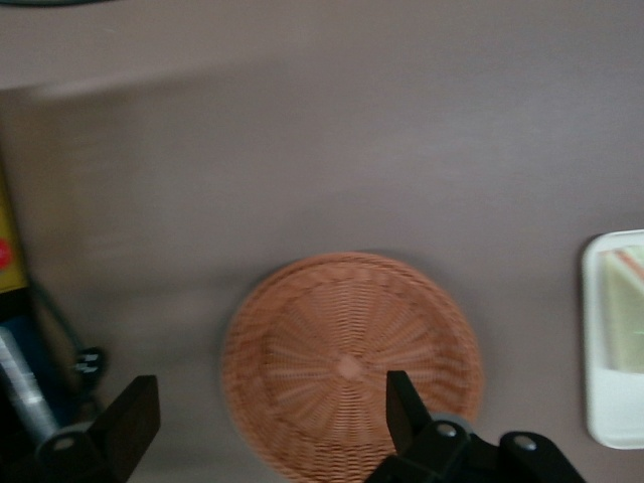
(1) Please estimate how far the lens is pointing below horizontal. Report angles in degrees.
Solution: 81°.
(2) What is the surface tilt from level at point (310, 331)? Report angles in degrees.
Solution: 1°.
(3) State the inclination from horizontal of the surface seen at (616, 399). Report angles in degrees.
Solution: 2°.
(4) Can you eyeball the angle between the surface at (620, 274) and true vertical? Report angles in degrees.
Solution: 88°.
